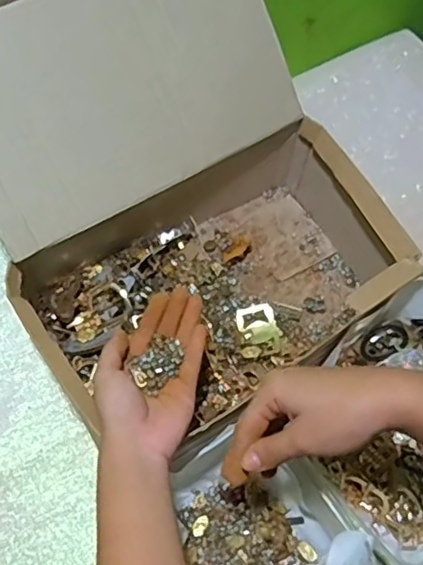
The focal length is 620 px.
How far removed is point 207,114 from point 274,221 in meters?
0.147

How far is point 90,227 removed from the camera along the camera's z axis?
57.9 cm

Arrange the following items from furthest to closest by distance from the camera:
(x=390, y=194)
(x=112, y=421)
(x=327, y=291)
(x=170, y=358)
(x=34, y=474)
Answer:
(x=390, y=194)
(x=327, y=291)
(x=34, y=474)
(x=170, y=358)
(x=112, y=421)

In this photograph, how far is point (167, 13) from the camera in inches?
22.92

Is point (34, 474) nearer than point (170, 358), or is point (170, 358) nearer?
point (170, 358)

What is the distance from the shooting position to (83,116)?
576mm

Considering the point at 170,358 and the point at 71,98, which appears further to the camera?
the point at 71,98

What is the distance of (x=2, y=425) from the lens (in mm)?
574

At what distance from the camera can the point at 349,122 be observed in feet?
2.624

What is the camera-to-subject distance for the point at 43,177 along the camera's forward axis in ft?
1.833

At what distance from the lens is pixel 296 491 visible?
513mm

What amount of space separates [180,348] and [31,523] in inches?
8.54

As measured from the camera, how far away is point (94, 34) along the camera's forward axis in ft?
1.869

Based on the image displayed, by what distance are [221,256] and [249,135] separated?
0.125 meters

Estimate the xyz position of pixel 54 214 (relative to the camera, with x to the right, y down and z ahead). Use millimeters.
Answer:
(-142, -61, 559)

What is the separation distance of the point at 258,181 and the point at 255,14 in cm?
17.0

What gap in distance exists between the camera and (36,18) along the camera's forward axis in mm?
549

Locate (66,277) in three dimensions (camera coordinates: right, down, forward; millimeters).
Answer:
(-145, -5, 613)

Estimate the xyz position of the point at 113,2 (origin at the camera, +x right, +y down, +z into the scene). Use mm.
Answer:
(-88, -246, 569)

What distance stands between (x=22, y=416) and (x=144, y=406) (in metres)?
0.199

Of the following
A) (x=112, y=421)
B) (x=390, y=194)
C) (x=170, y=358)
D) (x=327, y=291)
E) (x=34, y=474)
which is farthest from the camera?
(x=390, y=194)

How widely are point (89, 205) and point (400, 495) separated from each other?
378 mm

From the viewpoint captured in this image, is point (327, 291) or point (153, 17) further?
point (327, 291)
